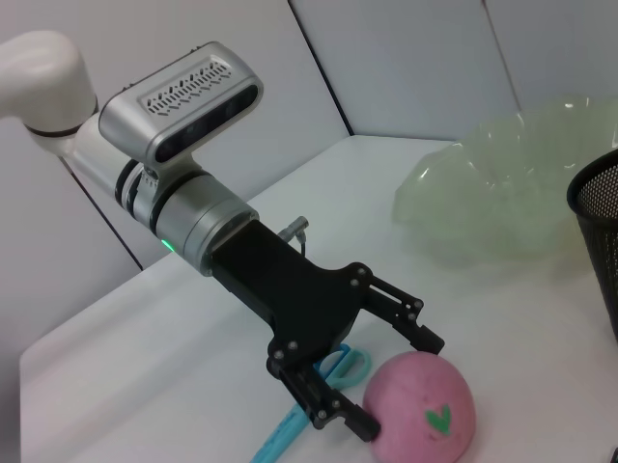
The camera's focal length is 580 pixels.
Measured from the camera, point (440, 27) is 25.1 inches away.
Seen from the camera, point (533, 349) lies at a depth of 15.1 inches.
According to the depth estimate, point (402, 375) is 13.0 inches from the camera.
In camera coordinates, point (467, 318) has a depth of 17.3 inches.
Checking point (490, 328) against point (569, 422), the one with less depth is point (569, 422).
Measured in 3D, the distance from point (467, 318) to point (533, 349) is 2.5 inches.
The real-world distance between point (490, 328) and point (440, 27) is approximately 14.3 inches.
